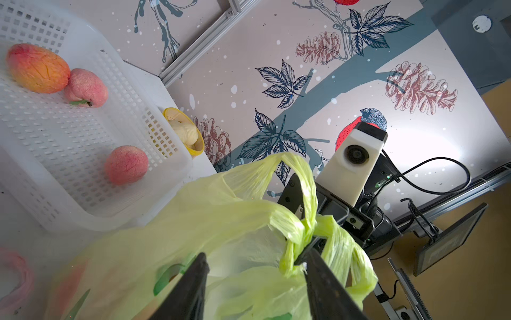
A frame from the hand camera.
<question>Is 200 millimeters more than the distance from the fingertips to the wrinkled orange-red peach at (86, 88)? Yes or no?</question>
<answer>no</answer>
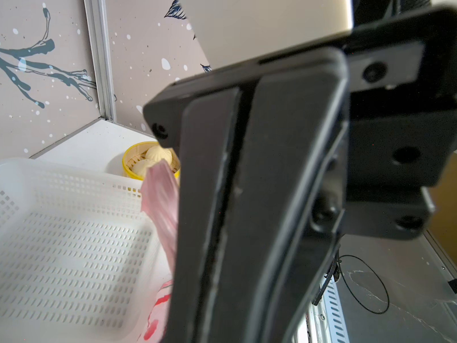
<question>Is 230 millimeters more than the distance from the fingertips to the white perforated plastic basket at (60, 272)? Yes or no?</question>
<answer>no</answer>
